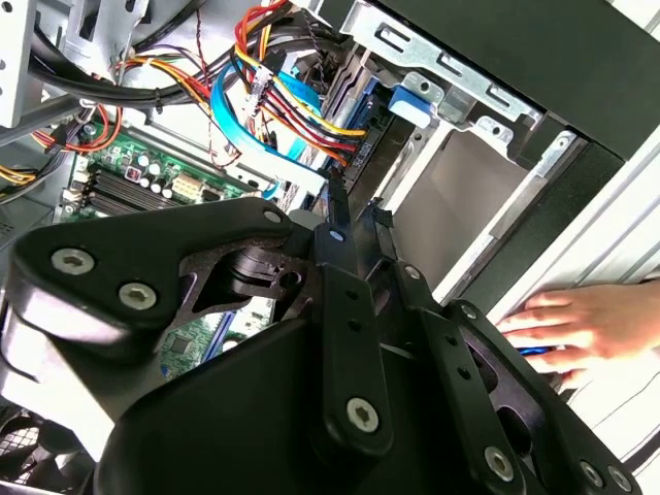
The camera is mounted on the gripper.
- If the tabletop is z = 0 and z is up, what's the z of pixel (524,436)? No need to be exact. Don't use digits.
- twenty-seven centimetres
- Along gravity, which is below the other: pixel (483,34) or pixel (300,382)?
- pixel (483,34)
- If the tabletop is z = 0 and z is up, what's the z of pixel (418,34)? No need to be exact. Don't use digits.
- seventeen centimetres
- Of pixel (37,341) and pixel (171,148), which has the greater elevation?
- pixel (37,341)
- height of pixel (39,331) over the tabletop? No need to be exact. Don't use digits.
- twenty-seven centimetres
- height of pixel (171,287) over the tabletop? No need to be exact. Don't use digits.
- twenty-six centimetres
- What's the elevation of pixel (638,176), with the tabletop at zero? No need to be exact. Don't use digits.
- zero centimetres
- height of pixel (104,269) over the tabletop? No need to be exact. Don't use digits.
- twenty-six centimetres
